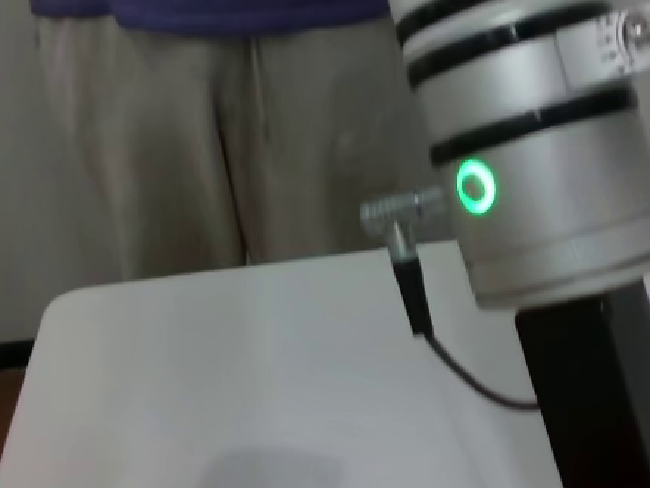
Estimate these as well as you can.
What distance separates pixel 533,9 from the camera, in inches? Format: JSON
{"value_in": 10.0}
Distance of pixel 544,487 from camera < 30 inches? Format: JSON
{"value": true}
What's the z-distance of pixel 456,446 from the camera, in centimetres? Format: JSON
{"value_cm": 49.7}
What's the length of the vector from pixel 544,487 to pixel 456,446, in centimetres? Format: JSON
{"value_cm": 5.7}
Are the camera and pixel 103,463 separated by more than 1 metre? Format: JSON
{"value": false}
